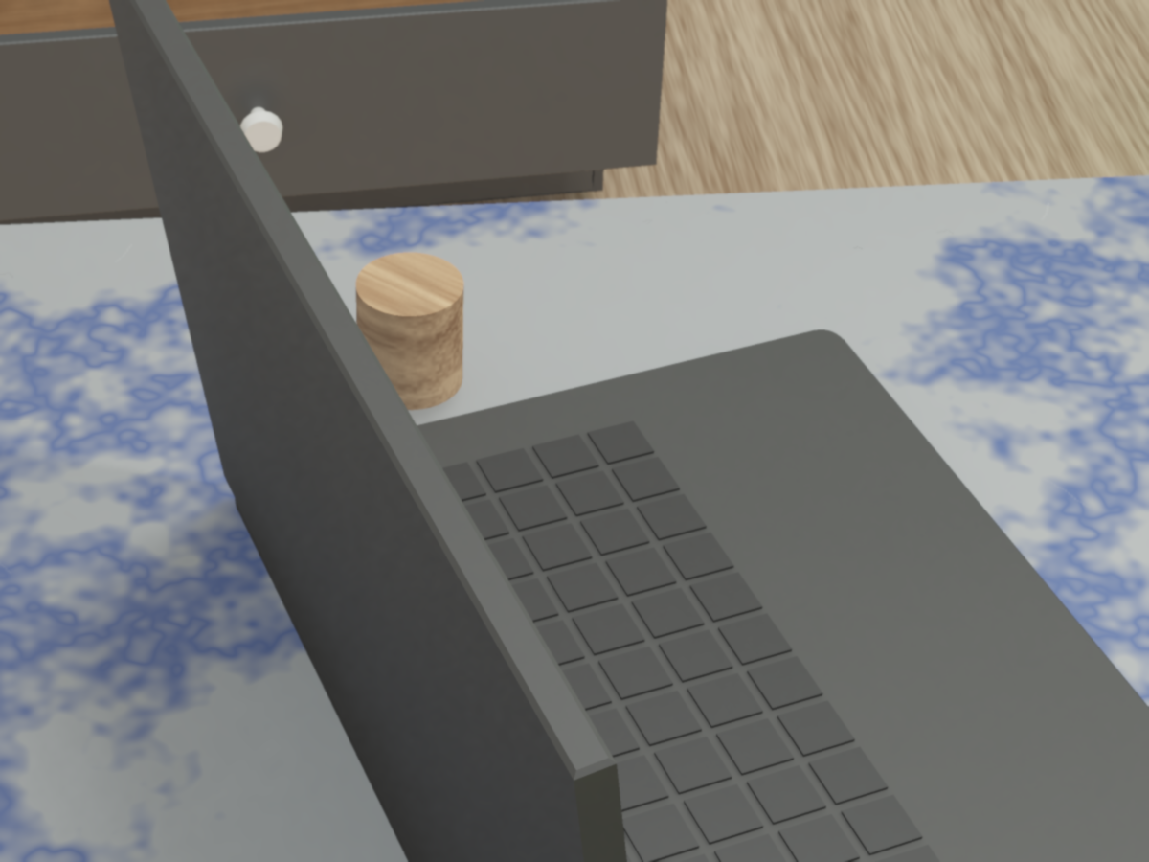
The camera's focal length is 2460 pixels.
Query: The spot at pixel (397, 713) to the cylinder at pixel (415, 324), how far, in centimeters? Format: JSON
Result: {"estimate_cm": 22.6}
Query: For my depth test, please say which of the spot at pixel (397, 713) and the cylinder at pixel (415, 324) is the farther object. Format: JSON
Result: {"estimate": "cylinder at pixel (415, 324)"}
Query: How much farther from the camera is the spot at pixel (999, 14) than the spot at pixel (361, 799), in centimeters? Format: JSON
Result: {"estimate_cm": 155.5}
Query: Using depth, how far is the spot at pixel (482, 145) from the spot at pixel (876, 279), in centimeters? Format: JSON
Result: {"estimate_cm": 85.1}
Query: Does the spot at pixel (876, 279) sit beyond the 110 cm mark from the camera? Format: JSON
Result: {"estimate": false}
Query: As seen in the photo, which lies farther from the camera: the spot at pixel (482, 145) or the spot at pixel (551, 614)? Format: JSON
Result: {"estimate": "spot at pixel (482, 145)"}
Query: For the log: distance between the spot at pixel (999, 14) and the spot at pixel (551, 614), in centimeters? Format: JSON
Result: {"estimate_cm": 162.3}
